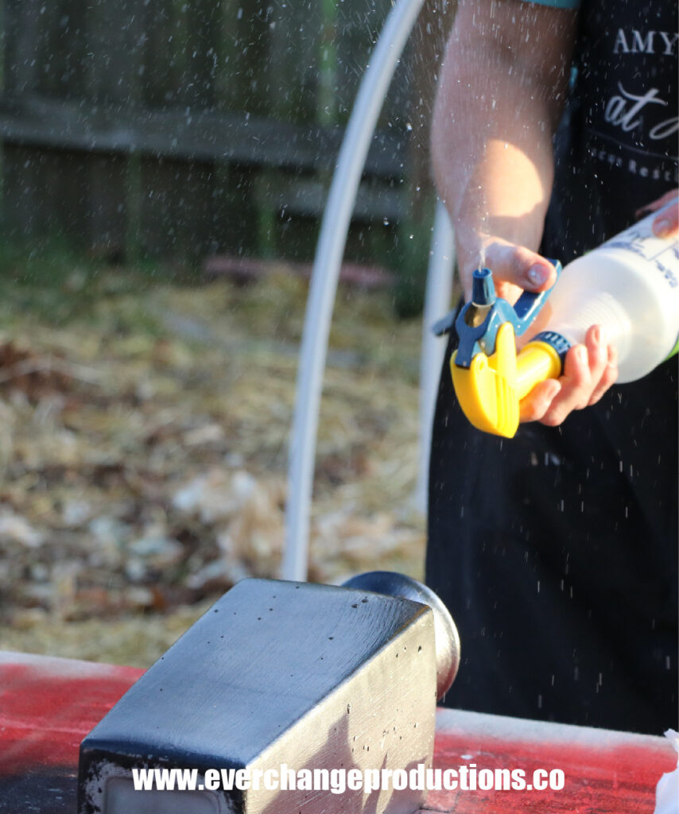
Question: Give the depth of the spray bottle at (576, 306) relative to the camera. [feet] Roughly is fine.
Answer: It's roughly 5 feet from the lens.

